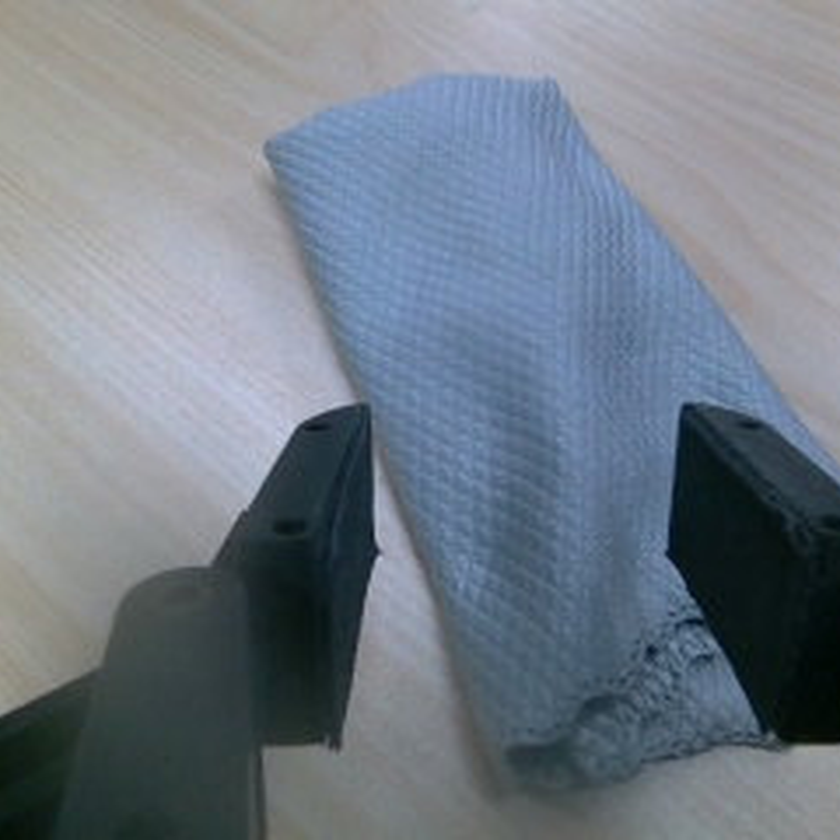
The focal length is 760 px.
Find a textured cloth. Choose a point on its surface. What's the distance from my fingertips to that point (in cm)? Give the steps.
Where the fingertips would meet: pixel (517, 463), depth ~ 11.2 cm
Textured cloth: pixel (533, 327), depth ~ 13.5 cm
Ahead = object depth - fingertip depth = 13.5 - 11.2 = 2.3 cm
Right of the fingertips ~ 0.5 cm
Down from the fingertips ~ -2.3 cm
Distance = sqrt(ahead**2 + right**2 + down**2) = sqrt(2.3**2 + 0.5**2 + (-2.3)**2) = 3.3 cm
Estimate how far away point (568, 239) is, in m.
0.147
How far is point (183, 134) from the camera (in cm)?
17.5
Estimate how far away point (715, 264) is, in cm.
16.9
